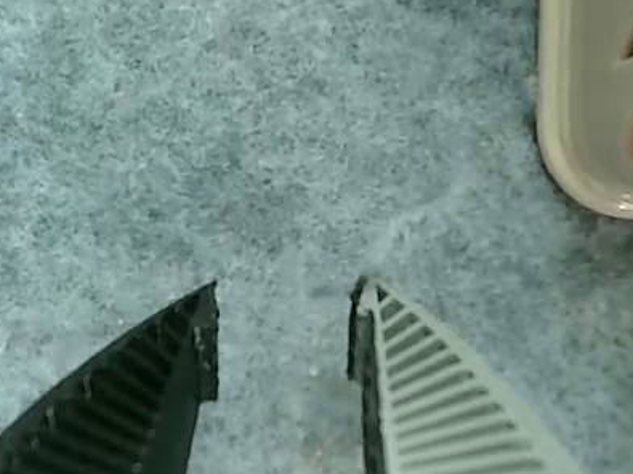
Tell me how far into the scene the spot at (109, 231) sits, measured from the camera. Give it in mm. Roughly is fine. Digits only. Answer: 144
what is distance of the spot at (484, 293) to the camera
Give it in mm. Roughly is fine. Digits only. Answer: 148
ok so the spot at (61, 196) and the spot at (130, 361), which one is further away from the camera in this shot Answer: spot at (61, 196)
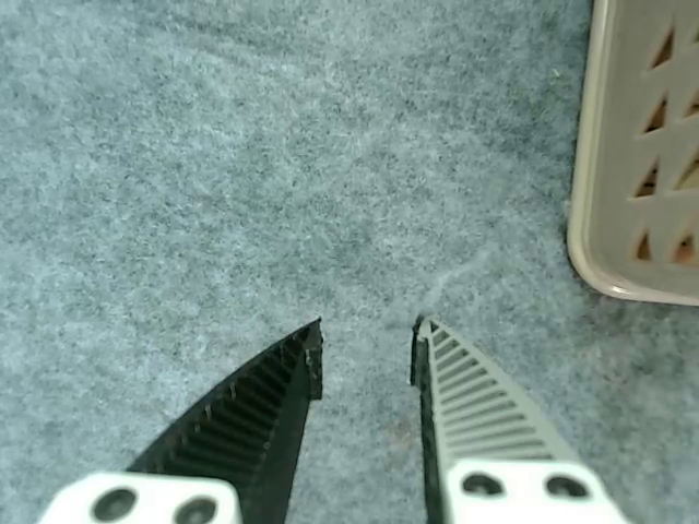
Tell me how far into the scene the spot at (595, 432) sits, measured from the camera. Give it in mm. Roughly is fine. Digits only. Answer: 150
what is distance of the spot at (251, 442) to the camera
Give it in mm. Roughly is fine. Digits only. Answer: 89
